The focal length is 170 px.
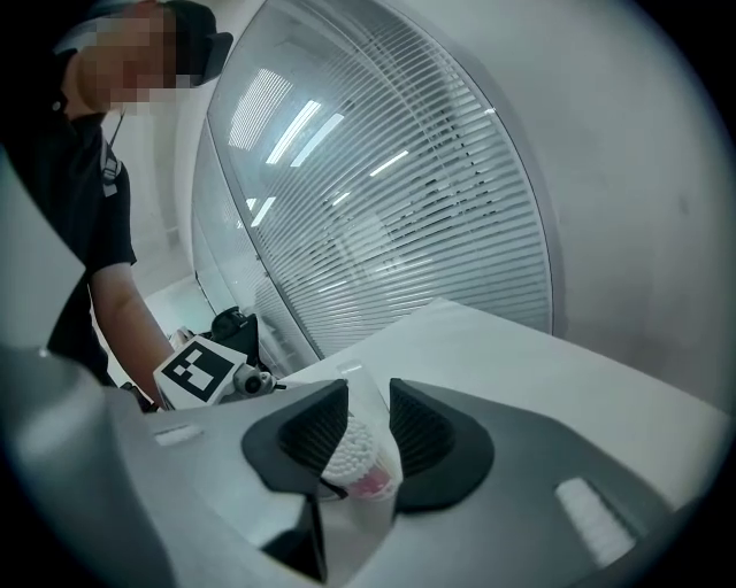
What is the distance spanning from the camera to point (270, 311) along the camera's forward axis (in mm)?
1124

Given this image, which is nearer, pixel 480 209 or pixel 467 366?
pixel 467 366

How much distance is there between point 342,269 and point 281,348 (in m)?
1.14

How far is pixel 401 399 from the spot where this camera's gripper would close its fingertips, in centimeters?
3.3

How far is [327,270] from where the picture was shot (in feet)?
2.23

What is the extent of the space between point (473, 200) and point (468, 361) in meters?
0.36

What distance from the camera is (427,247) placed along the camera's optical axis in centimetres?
45.0

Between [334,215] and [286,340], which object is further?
[286,340]

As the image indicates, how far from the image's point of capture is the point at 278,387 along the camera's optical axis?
0.17 meters

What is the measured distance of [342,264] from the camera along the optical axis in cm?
62.7

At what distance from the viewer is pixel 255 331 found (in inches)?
49.83

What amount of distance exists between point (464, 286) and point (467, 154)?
33.4 cm

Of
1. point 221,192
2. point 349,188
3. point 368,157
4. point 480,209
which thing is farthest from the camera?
point 221,192

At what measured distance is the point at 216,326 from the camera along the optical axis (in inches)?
38.20

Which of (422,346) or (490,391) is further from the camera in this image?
(422,346)

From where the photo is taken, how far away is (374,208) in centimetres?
47.4

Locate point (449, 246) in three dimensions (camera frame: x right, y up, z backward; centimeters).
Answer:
(21.0, 11.7, -41.9)

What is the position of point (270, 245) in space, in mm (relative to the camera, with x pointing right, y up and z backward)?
(-497, 236, -808)

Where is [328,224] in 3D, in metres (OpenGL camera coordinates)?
(-0.139, 0.234, -0.578)

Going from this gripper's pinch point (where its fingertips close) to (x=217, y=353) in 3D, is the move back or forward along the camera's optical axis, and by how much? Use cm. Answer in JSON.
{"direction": "forward", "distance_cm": 3.6}

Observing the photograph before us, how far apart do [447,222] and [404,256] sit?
15.4cm

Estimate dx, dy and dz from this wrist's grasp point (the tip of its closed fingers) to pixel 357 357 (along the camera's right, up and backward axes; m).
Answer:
(-0.016, -0.088, -0.247)

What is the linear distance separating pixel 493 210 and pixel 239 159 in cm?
113.6

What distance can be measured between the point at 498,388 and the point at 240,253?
1381 mm

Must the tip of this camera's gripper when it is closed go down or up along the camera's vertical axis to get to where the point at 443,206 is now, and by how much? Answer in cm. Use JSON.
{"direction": "up", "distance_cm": 26.4}

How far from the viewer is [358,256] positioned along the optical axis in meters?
0.58

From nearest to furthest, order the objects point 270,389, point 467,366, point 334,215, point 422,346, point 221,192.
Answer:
1. point 270,389
2. point 467,366
3. point 422,346
4. point 334,215
5. point 221,192
